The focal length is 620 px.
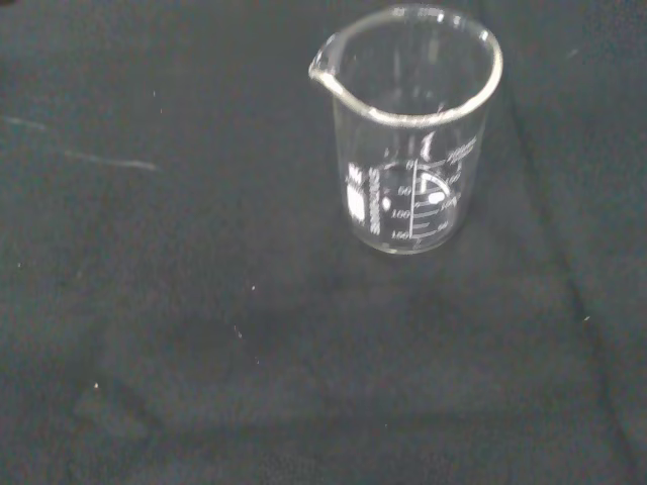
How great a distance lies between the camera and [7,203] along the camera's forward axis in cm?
34.9

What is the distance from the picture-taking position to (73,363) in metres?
0.292

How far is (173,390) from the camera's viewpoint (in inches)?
11.06

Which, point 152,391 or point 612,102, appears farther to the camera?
point 612,102

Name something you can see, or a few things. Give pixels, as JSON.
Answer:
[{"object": "beaker", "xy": [409, 131]}]

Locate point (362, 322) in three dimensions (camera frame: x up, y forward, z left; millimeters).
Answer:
(-38, 292, -17)

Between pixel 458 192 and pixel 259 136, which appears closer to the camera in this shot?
pixel 458 192

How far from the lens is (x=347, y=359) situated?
0.283 metres

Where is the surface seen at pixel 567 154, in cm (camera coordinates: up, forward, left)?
(4.9, 33.9, -13.1)

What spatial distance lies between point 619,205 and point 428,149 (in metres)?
0.131

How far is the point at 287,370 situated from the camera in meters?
0.282

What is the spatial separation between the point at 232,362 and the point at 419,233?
0.353 feet

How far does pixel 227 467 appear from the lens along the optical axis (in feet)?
0.855

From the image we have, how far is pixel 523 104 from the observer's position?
361 millimetres

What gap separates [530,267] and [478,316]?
0.125ft

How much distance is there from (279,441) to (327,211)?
0.122m

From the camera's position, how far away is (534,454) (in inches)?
10.03

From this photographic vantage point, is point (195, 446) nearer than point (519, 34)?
Yes
